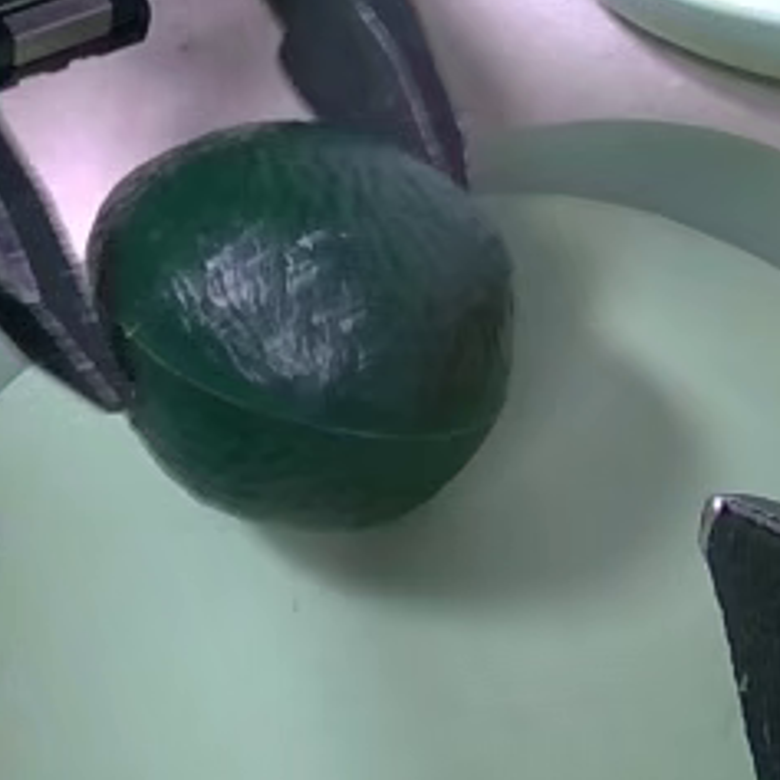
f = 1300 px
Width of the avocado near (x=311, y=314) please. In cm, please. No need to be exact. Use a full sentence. The avocado near (x=311, y=314) is roughly 6 cm across.
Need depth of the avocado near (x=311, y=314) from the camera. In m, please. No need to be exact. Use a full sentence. From the viewpoint of this photo, the avocado near (x=311, y=314) is 0.17 m away.
